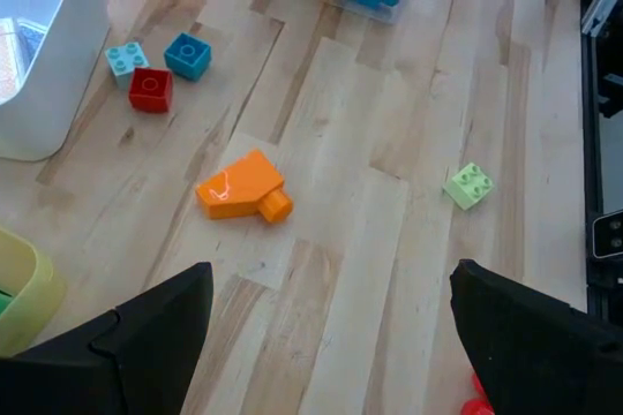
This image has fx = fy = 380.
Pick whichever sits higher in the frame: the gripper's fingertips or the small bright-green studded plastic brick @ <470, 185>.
the small bright-green studded plastic brick @ <470, 185>
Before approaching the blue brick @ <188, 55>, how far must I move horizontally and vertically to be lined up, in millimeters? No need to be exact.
left 111mm, up 73mm
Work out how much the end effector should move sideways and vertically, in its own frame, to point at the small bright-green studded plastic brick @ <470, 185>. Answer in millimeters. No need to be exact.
right 152mm, down 40mm
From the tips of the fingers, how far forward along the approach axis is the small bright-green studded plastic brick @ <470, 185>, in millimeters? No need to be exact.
around 239mm
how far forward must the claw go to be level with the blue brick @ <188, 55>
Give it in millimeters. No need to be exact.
around 281mm
